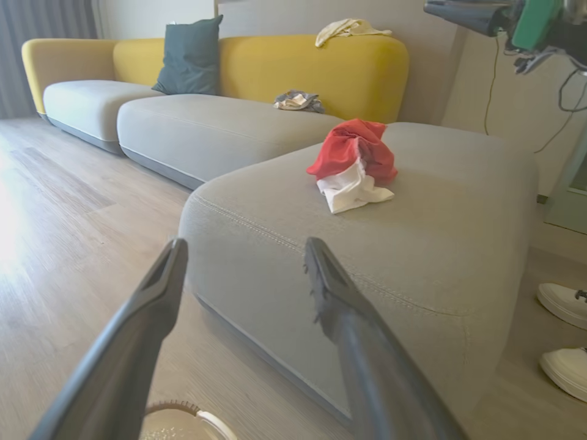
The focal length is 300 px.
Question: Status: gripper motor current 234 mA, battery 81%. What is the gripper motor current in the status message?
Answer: The gripper motor current is 234 mA.

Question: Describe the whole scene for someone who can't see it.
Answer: Two dark gripper fingers point toward a long sofa with grey seats and a yellow back, standing on a light wood-look floor. A red and white cloth lies on the nearest seat, with more cloth items and a dark cushion farther along. Part of another device shows at the top right, and white shoes are at the right edge.

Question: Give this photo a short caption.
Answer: Gripper facing a sofa with scattered cloths

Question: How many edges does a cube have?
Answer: A cube has 12 edges.

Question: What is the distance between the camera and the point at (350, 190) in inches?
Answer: 19.3

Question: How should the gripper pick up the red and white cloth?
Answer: Pinch a raised fold gently, then lift.

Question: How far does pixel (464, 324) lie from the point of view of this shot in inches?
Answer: 14.6

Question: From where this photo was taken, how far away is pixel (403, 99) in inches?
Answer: 54.4

